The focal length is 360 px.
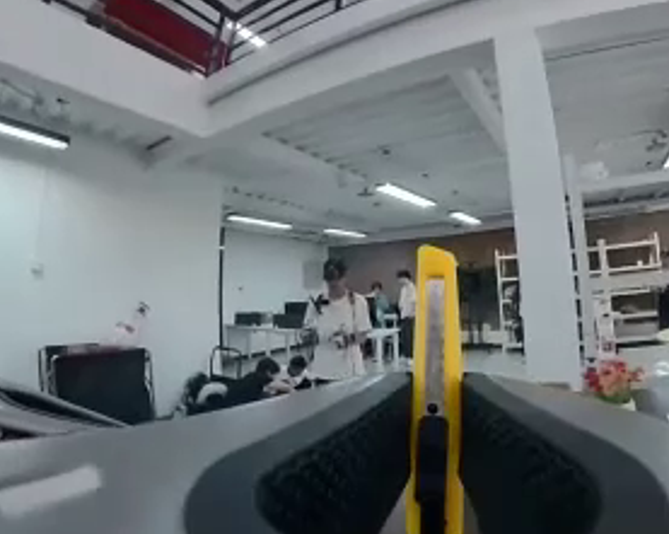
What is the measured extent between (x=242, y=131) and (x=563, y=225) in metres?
2.21

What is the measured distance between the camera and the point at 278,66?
214.7 cm

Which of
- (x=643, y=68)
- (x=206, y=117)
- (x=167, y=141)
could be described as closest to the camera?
(x=643, y=68)

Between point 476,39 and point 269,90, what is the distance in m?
1.39

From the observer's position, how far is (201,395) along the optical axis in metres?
3.60

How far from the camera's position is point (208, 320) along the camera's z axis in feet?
13.60

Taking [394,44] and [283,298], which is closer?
[394,44]

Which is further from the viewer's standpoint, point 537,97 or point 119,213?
point 119,213

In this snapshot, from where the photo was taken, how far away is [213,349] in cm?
413.0

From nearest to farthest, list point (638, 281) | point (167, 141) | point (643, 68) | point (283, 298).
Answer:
point (638, 281), point (643, 68), point (167, 141), point (283, 298)

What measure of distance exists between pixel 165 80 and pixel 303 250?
3817 millimetres

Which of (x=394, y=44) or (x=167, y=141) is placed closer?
(x=394, y=44)

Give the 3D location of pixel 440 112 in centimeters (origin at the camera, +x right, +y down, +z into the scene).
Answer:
(79.8, -121.7, 260.2)

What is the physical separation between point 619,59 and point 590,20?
0.87 metres

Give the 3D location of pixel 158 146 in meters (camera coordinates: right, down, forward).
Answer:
(-1.752, -1.098, 3.439)

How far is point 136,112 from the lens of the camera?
7.692ft

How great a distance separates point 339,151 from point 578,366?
2987mm

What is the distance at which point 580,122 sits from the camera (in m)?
2.45

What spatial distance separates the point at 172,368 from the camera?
382.2 cm

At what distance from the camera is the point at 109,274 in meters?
3.41

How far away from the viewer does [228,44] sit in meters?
2.89

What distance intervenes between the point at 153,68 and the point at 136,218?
5.340 feet

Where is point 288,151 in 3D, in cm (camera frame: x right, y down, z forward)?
(-46.7, -109.0, 345.0)
